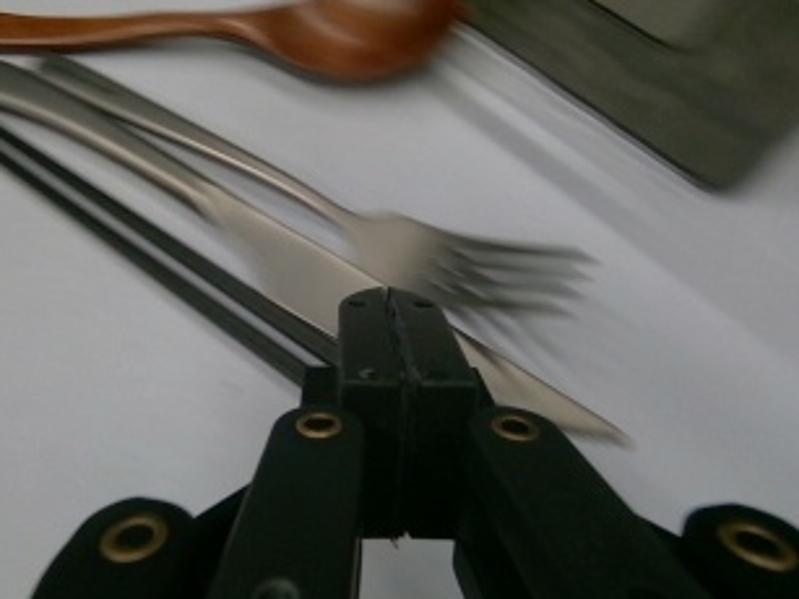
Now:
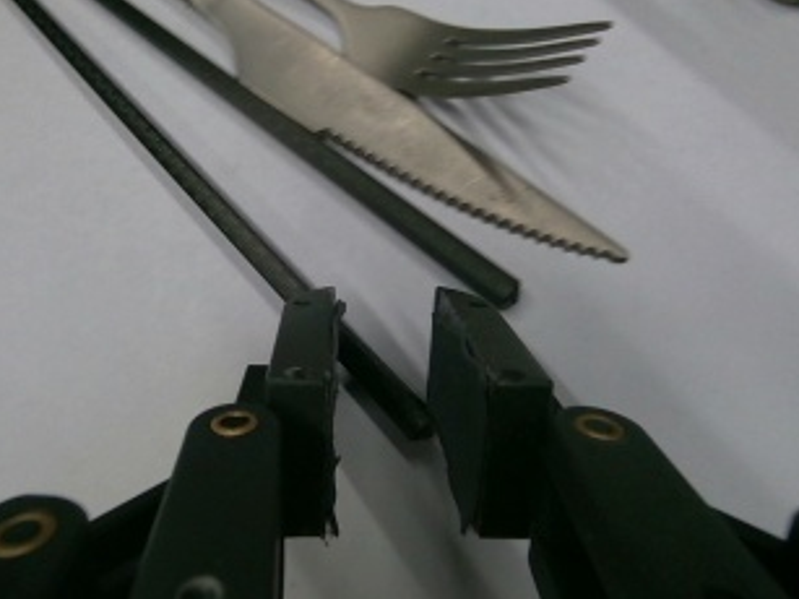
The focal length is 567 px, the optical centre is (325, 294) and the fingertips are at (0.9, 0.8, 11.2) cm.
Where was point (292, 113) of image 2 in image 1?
[316, 323]
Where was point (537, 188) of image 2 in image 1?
[539, 377]
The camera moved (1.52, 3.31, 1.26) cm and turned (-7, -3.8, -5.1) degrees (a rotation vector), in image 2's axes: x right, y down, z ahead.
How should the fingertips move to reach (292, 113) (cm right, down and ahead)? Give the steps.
Same point in image 1: (316, 323)
Lens distortion: small
Corrected for the turn = (316, 323) rotated by (7, 3.8, 5.1) degrees = (354, 254)
Shift in y = 254 − 113 = 141 px
Pixels from centre = 254 − 294 = -40 px
Depth = (focal length × move down − pixels from centre × move ahead) / shift = (567 × 3.31 − (-40) × 1.26) / 141 = (1876.77 − (-50.4)) / 141 = 1927.17 / 141 = 13.7 cm
Right of the camera = (x − centre x) × depth / focal length = (292 − 325) × 13.7 / 567 = -0.8 cm
Down from the camera = (y − centre y) × depth / focal length = (113 − 294) × 13.7 / 567 = -4.4 cm
From the fingertips = (right, down, depth) − fingertips = (-0.8, -4.4, 13.7) − (0.9, 0.8, 11.2) = (-1.7, -5.2, 2.5) cm
Between the fingers? no
